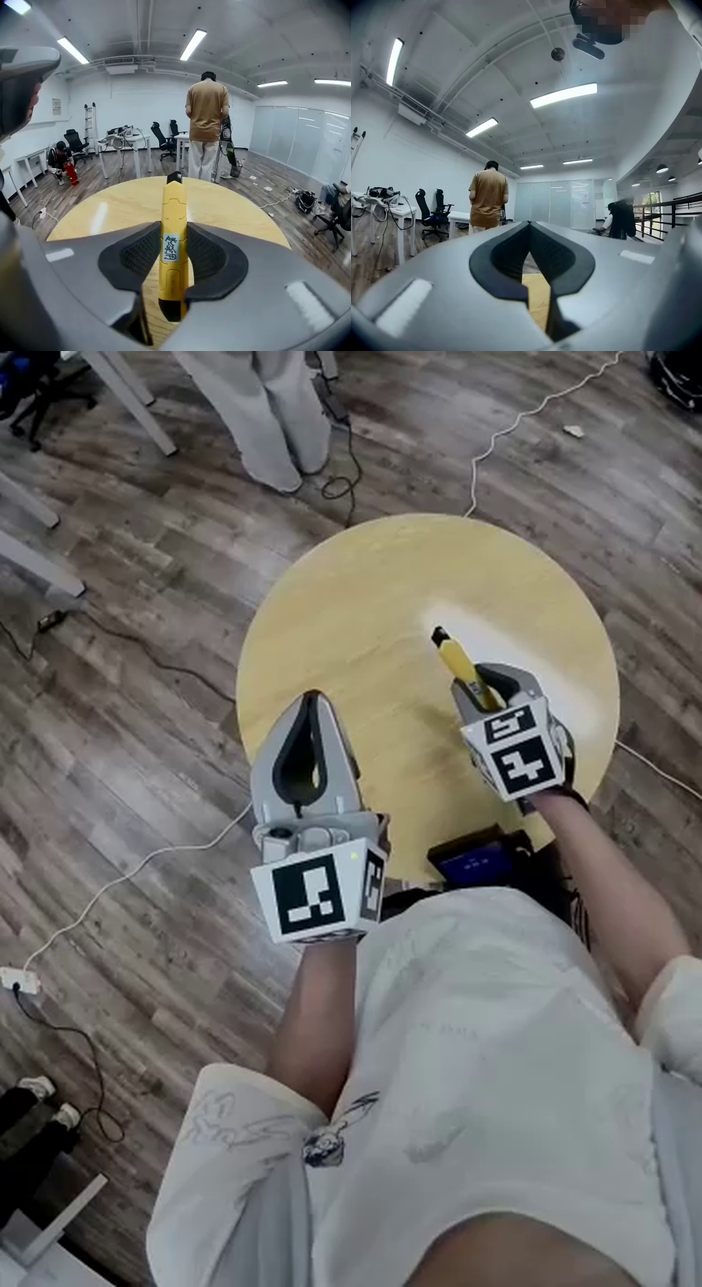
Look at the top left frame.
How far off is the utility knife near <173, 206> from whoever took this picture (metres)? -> 0.11 m.
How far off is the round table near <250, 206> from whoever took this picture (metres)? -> 0.28 m.
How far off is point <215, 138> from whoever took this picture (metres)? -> 0.98 m.
